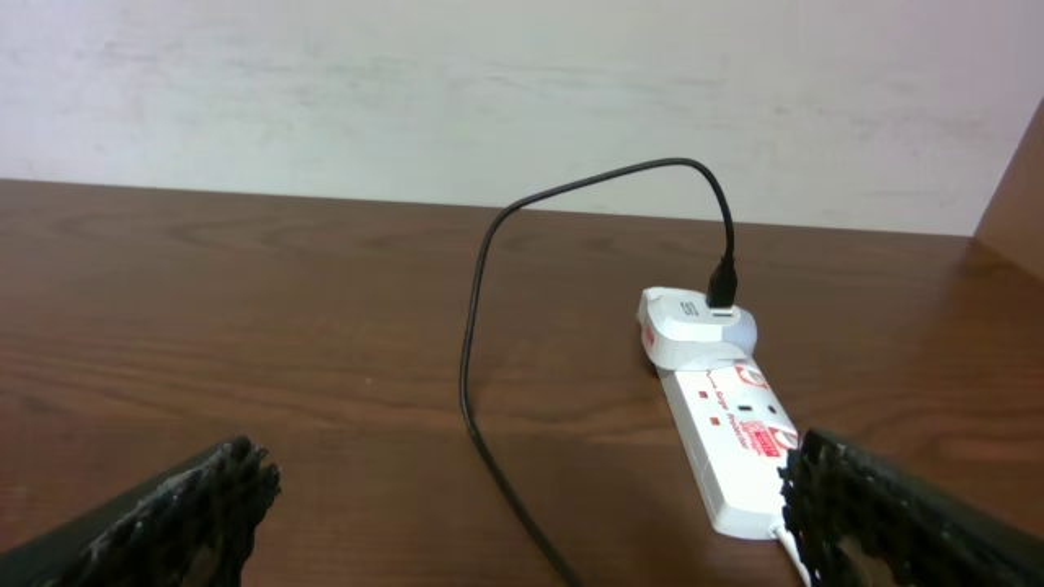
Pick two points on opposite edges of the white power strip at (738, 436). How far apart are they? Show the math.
True size ~ 15.8 cm
Endpoints: (682, 290), (777, 538)
Size in pixels = sqrt((777 - 682)**2 + (538 - 290)**2) = 266 px
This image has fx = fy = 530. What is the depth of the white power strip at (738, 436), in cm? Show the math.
Distance = focal length * true size / size in pixels = 530 * 15.8 / 266 = 31.5 cm
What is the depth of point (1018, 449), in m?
0.328
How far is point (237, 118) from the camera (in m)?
0.560
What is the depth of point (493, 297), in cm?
44.5
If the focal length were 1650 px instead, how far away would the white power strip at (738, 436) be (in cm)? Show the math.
Distance = focal length * true size / size in pixels = 1650 * 15.8 / 266 = 98.0 cm
